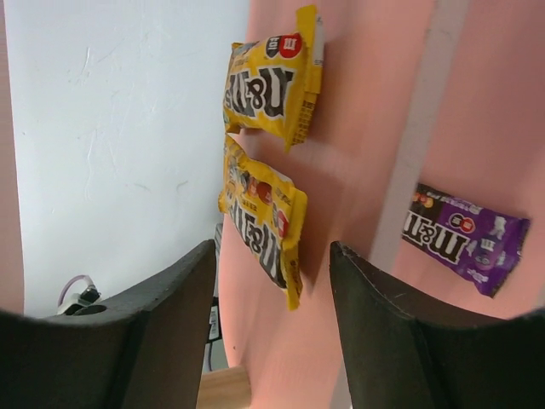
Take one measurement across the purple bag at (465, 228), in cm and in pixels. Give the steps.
True span ~ 5.3 cm
Opposite edges: (452, 270), (474, 205)
Span in pixels = sqrt((474 - 452)**2 + (270 - 205)**2) = 69 px
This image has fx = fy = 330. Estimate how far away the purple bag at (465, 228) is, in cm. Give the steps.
Distance = focal length * true span / span in pixels = 330 * 5.3 / 69 = 25.3 cm
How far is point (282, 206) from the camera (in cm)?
15.2
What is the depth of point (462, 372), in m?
0.047
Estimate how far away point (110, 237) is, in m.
0.850
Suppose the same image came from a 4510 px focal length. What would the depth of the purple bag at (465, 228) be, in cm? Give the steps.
Distance = focal length * true span / span in pixels = 4510 * 5.3 / 69 = 346.4 cm
